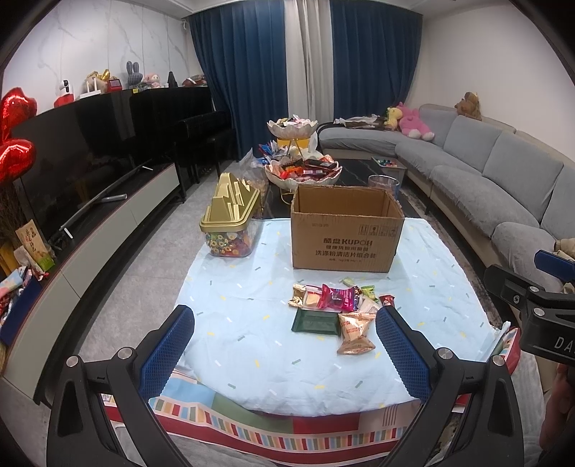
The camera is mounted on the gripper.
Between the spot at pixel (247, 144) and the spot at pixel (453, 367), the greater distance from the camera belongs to the spot at pixel (247, 144).
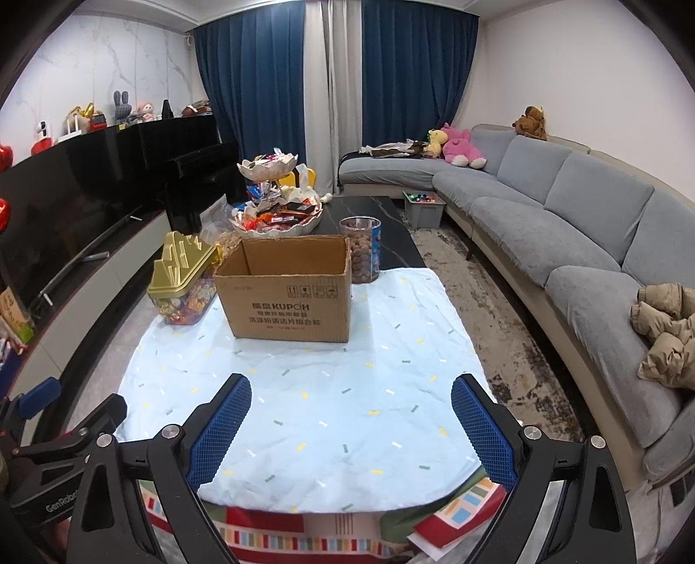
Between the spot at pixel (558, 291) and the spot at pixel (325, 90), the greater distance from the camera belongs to the spot at pixel (325, 90).
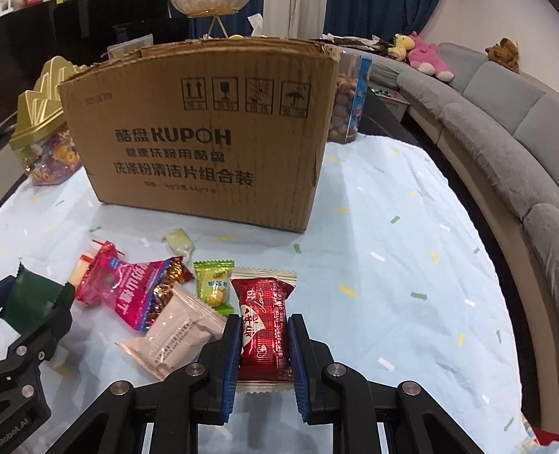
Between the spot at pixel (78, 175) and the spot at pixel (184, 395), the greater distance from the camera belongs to the spot at pixel (78, 175).
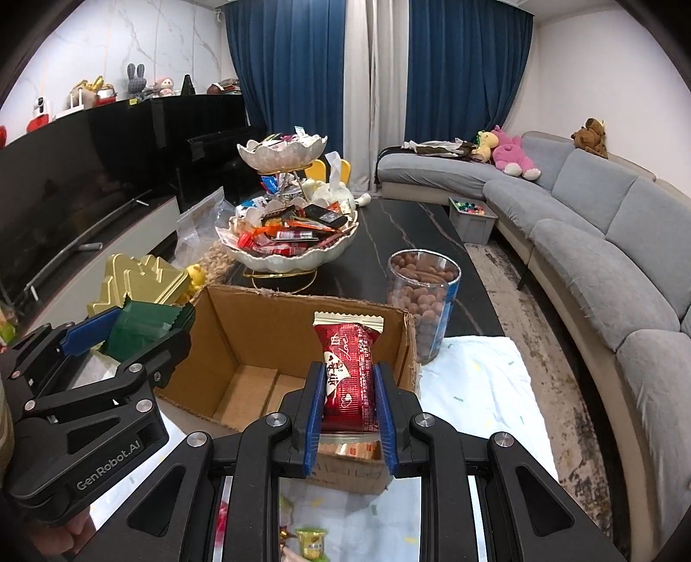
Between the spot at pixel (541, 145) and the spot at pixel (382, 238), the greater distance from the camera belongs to the spot at pixel (541, 145).
